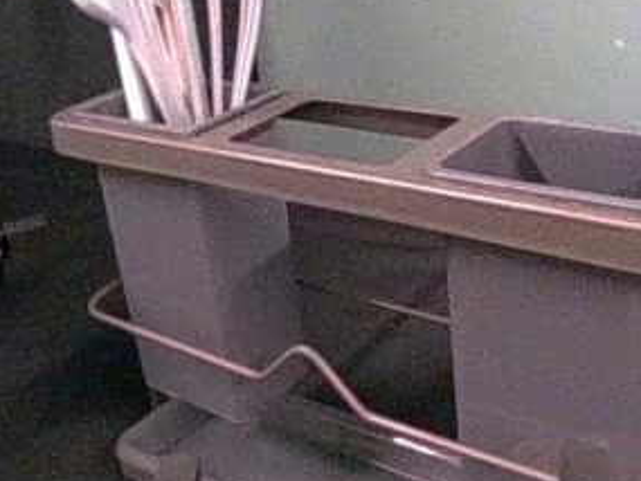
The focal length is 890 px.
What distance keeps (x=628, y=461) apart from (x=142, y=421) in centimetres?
21.6

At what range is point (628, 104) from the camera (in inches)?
30.35

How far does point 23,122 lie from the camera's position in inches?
34.97

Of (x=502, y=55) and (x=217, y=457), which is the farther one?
(x=502, y=55)

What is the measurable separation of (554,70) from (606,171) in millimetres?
574

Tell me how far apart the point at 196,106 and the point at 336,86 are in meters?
0.639

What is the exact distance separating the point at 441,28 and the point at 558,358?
2.113ft

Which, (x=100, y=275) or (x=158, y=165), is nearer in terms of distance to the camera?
(x=158, y=165)

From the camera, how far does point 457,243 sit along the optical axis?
0.244 m

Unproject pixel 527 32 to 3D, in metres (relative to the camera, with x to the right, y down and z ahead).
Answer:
(0.188, -0.190, 0.792)

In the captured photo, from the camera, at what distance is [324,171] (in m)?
0.249

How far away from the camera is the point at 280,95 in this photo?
315 millimetres

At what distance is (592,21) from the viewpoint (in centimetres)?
75.5

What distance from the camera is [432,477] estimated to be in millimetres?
358

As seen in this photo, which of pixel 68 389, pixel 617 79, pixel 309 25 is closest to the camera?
pixel 68 389

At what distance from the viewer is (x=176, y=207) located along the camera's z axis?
0.309 metres

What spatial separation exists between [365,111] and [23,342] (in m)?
0.284

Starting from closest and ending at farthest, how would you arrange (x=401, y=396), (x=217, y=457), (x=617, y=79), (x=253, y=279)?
(x=253, y=279)
(x=217, y=457)
(x=401, y=396)
(x=617, y=79)

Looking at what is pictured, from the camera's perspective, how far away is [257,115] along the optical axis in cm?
30.0

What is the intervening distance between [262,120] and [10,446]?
21.9 centimetres

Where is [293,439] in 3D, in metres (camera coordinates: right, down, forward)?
(-0.011, 0.084, 0.386)

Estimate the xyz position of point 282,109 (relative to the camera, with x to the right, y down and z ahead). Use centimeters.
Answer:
(-1.3, -4.6, 30.3)

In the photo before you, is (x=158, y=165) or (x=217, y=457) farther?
(x=217, y=457)
